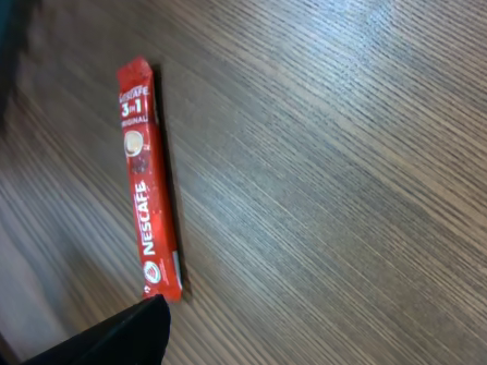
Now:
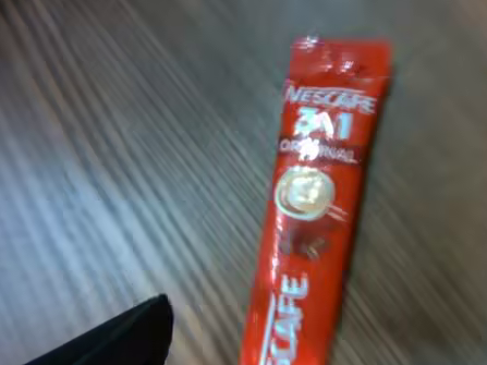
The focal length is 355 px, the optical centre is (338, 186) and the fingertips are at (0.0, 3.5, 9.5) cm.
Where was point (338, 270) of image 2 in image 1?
[157, 173]
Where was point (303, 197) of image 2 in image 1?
[132, 145]
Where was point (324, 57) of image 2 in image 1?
[127, 74]
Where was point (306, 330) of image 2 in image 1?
[150, 205]
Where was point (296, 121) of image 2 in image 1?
[123, 111]
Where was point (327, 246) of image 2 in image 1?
[147, 164]
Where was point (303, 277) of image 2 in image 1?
[142, 182]
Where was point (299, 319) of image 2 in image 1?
[146, 201]
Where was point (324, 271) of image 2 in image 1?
[149, 176]
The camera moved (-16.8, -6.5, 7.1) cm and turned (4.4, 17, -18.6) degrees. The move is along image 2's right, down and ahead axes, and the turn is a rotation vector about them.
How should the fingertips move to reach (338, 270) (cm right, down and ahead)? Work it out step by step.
Same point in image 1: (157, 173)
Lens distortion: small
Corrected for the turn = (157, 173) rotated by (-4.4, -17, 18.6) degrees = (13, 111)
Shift in x = 13 - 338 = -325 px
Pixels from centre = 13 - 338 = -325 px
Depth = (focal length · move right - pixels from centre · move ahead) / shift = (355 · (-16.8) - (-325) · 7.1) / (-325) = (-5964 - (-2307.5)) / (-325) = -3656.5 / (-325) = 11.3 cm
Right of the camera = (x - centre x) · depth / focal length = (338 - 338) · 11.3 / 355 = 0.0 cm
Down from the camera = (y - centre y) · depth / focal length = (270 - 186) · 11.3 / 355 = 2.7 cm
From the fingertips = (right, down, depth) - fingertips = (0.0, 2.7, 11.3) - (0.0, 3.5, 9.5) = (0.0, -0.8, 1.8) cm
Would closing now pinch that exact spot? no
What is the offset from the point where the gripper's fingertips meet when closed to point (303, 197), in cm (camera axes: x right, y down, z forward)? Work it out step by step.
Same point in image 1: (132, 145)
Lens distortion: small
Corrected for the turn = (132, 145) rotated by (-4.4, -17, 18.6) degrees = (-9, 67)
Shift in x = -9 - 303 = -312 px
Pixels from centre = -9 - 338 = -347 px
Depth = (focal length · move right - pixels from centre · move ahead) / shift = (355 · (-16.8) - (-347) · 7.1) / (-312) = (-5964 - (-2463.7)) / (-312) = -3500.3 / (-312) = 11.2 cm
Right of the camera = (x - centre x) · depth / focal length = (303 - 338) · 11.2 / 355 = -1.1 cm
Down from the camera = (y - centre y) · depth / focal length = (197 - 186) · 11.2 / 355 = 0.3 cm
From the fingertips = (right, down, depth) - fingertips = (-1.1, 0.3, 11.2) - (0.0, 3.5, 9.5) = (-1.1, -3.2, 1.7) cm
Would closing now pinch that exact spot? no
